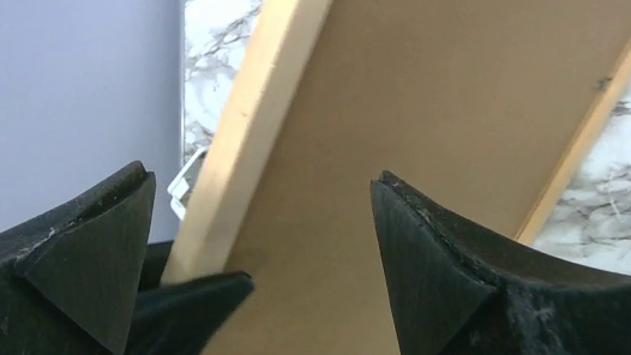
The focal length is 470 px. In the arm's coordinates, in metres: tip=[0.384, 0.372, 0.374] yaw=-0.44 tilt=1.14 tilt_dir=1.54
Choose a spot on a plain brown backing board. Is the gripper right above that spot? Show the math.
Plain brown backing board: pixel (473, 37)
Where the gripper would land: (464, 179)
Error right in the image ≈ 0.027 m
Error up in the image ≈ 0.072 m
Image right, in the arm's axes = (cos(yaw), sin(yaw)) = (cos(-0.44), sin(-0.44)) = (0.905, -0.426)
Image up, in the arm's axes = (-sin(yaw), cos(yaw)) = (0.426, 0.905)
Move = error right × image right + error up × image up = 0.027 × (0.905, -0.426) + 0.072 × (0.426, 0.905) = (0.055, 0.054) m
Target = tip + move = (0.384, 0.372) + (0.055, 0.054) = (0.439, 0.426) m
Length of the move = √(0.055² + 0.054²) = 0.077 m
Lined up (within 0.02 m)? 0.077 ≥ 0.02, so no
